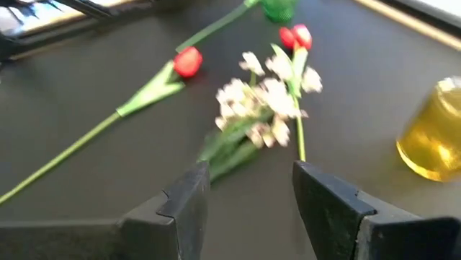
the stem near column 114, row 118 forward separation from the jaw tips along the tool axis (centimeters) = 22
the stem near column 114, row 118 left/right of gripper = left
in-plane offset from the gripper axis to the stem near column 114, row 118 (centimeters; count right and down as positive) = [-19, 5]
